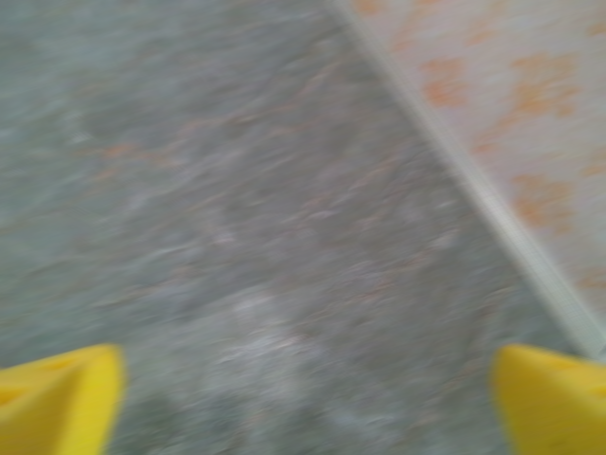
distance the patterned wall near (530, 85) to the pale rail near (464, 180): 9.3 cm.
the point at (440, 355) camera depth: 19.7 cm.
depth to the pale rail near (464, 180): 26.6 cm.
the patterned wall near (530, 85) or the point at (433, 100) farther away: The point at (433, 100).
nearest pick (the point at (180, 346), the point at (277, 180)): The point at (180, 346).
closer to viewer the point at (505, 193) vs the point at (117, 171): The point at (117, 171).
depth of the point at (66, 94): 21.9 cm.
